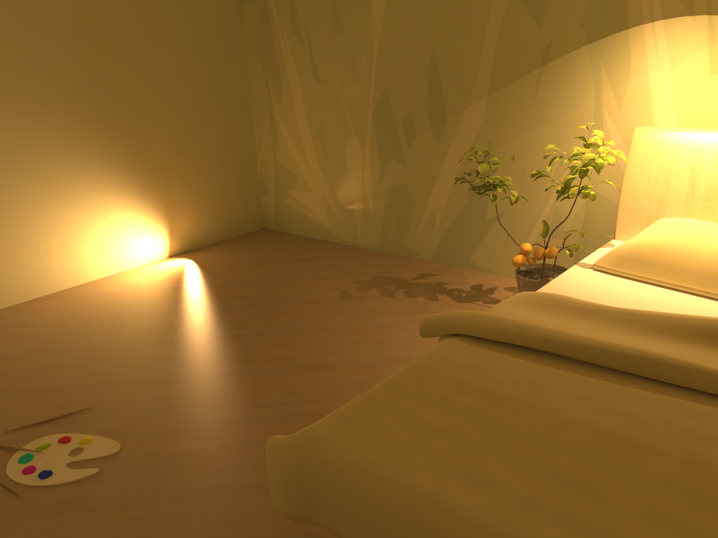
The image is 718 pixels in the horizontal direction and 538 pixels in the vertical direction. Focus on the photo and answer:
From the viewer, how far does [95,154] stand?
3.86 meters

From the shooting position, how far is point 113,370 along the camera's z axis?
110 inches

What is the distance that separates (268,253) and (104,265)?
1072 mm

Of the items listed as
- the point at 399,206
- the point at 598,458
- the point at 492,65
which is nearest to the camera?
the point at 598,458

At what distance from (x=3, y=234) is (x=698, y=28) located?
368 cm

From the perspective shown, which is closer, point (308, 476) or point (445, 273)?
point (308, 476)

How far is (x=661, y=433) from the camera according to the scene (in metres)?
1.42

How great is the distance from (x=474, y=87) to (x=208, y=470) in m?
2.46

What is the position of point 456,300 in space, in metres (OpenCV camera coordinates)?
(0.52, 0.17, 3.36)

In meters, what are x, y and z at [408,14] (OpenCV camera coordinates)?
(0.29, -1.47, 3.59)

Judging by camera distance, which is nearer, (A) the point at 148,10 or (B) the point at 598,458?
(B) the point at 598,458

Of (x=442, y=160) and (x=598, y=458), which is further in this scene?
(x=442, y=160)

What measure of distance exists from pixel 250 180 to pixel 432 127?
5.59ft

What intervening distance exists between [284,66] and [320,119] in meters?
0.47

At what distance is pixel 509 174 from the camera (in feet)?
11.4

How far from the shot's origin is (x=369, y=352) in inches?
111

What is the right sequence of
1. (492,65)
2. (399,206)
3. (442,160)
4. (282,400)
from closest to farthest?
(282,400), (492,65), (442,160), (399,206)

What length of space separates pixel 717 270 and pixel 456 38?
6.28 ft

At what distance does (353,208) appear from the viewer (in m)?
4.31

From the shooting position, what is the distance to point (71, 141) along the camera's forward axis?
3.73 metres

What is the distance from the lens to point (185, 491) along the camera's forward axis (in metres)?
1.97

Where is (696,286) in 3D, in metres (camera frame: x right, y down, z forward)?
(1.23, 0.06, 2.27)

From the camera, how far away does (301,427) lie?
2.28m
